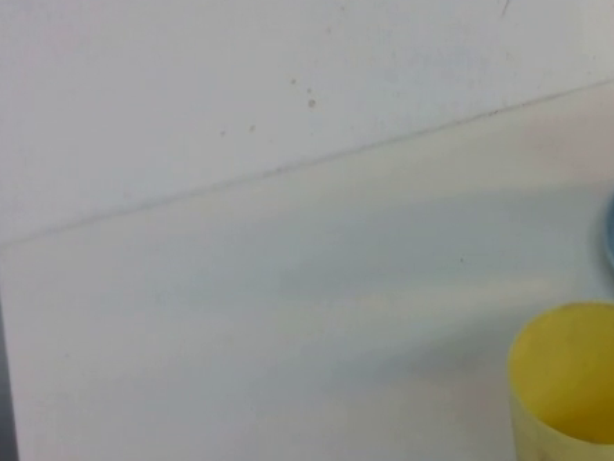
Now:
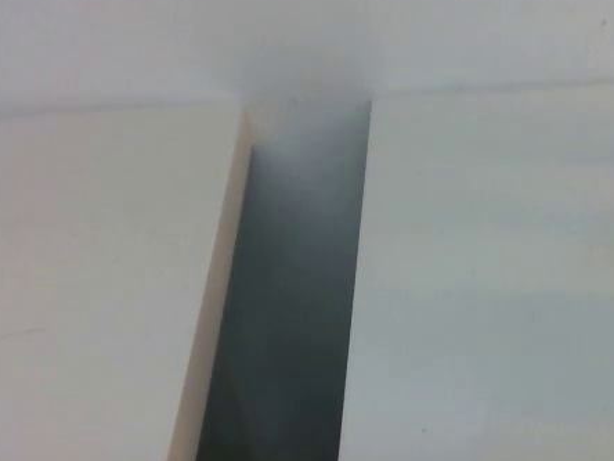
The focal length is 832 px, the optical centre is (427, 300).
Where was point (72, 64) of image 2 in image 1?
out of view
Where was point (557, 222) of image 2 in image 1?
[226, 388]
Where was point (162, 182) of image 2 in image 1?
out of view
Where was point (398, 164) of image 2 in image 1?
[47, 345]
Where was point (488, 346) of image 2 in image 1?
out of view
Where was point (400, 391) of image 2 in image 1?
out of view
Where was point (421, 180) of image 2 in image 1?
[75, 363]
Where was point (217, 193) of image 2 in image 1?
out of view
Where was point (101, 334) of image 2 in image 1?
out of view
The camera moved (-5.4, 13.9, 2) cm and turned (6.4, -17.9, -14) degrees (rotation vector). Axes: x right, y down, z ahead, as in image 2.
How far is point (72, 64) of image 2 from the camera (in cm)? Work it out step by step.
In image 1: out of view, so can't triangulate
Estimated depth ~ 60.5 cm
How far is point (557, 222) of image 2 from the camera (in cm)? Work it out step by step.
In image 1: (226, 388)
Lens distortion: small
With the camera's turn undone = (226, 388) rotated by (-6.4, 17.9, 14) degrees = (460, 460)
Shift in y = 460 - 222 = 238 px
Pixels from centre = 460 - 300 = 160 px
Depth = (focal length * move down - pixels from centre * move ahead) / shift = (832 * 13.9 - 160 * 2) / 238 = (11564.8 - 320) / 238 = 11244.8 / 238 = 47.2 cm
